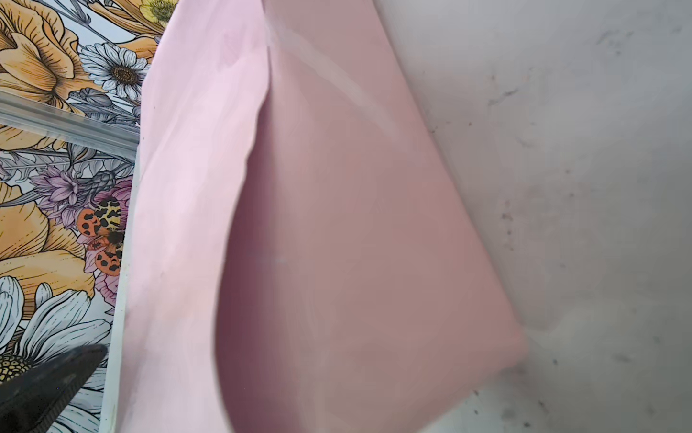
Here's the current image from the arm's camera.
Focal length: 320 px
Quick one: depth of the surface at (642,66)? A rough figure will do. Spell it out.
Nine centimetres
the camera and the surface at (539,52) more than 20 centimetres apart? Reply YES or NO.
NO
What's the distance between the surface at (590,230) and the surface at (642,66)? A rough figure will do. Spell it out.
Four centimetres
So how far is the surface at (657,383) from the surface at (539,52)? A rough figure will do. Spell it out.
Nine centimetres
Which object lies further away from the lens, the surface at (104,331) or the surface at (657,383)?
The surface at (104,331)
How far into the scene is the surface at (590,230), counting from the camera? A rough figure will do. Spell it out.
Nine centimetres
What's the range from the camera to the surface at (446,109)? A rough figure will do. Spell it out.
Thirteen centimetres
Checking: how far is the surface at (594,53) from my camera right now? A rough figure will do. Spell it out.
Ten centimetres
